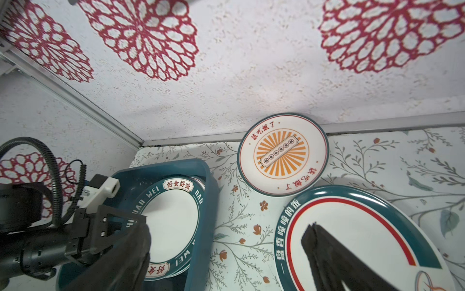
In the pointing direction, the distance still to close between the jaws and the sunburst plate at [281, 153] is 22.6 centimeters.
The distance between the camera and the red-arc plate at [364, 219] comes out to 22.6 centimeters.
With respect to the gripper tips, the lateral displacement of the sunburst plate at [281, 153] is 10.8 centimeters right.
